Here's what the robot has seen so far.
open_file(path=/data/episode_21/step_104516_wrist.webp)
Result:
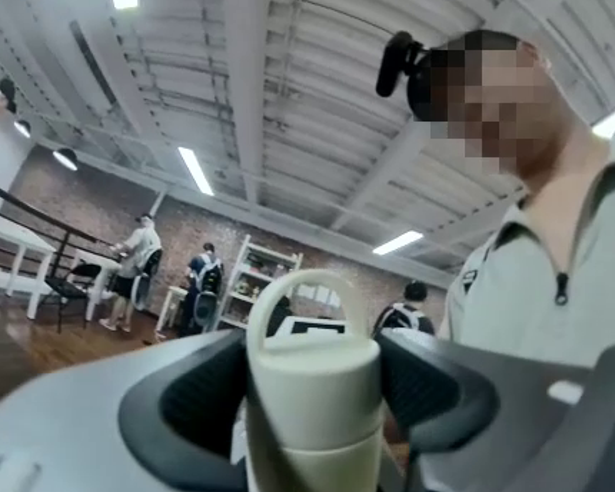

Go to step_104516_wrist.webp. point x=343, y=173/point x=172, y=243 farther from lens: Point x=172, y=243.
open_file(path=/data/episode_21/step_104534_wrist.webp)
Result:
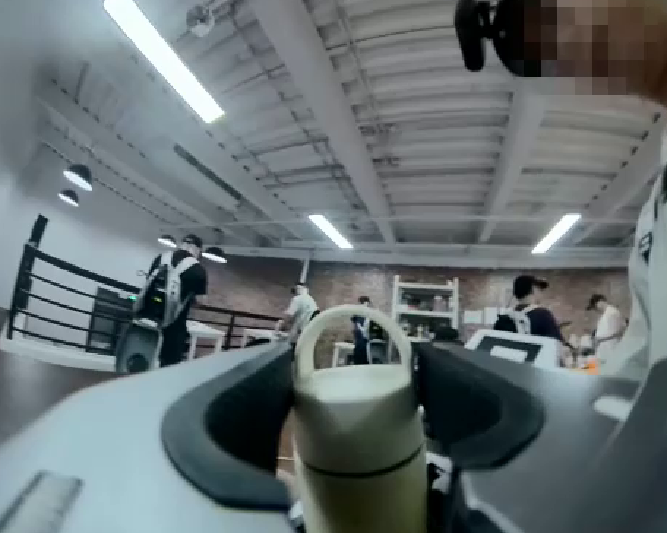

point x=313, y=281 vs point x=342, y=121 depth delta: 3.01 metres.
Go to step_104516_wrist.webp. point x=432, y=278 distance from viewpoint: 4.43 metres.
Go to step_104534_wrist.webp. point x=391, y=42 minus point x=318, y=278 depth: -3.61 metres.
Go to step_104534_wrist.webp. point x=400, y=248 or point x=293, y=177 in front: Point x=293, y=177.
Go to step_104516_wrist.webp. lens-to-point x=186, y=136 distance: 2.82 metres.
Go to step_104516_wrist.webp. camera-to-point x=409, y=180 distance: 2.53 metres.
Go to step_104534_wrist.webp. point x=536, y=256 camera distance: 3.16 metres.
